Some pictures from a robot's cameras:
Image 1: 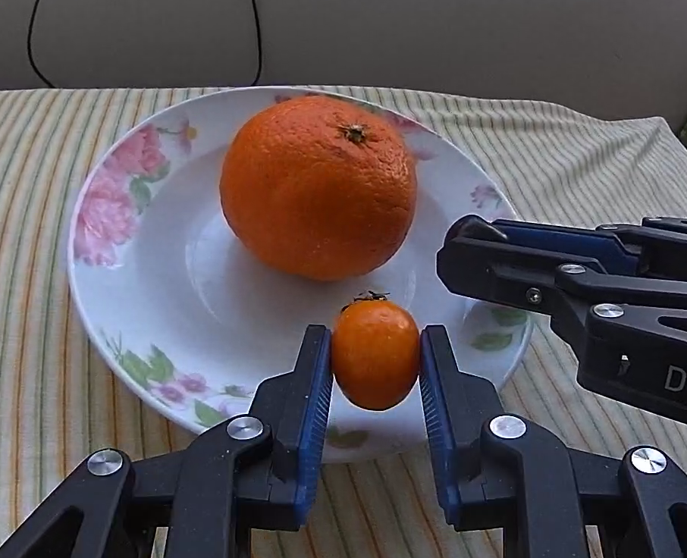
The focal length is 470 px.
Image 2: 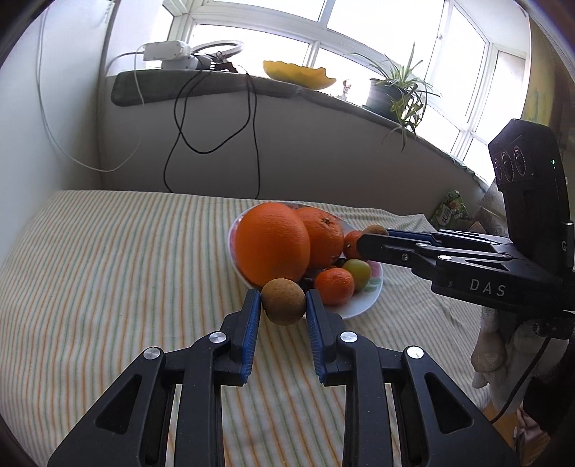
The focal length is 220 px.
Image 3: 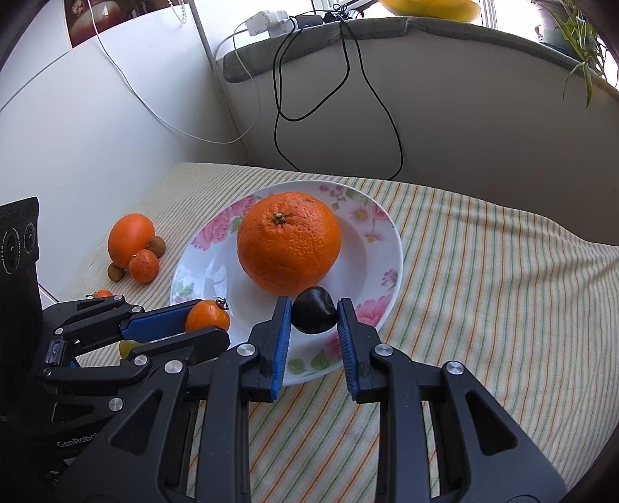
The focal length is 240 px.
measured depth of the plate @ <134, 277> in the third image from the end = 153 millimetres
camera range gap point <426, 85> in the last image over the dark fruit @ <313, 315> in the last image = 166 millimetres
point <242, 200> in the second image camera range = 336 millimetres
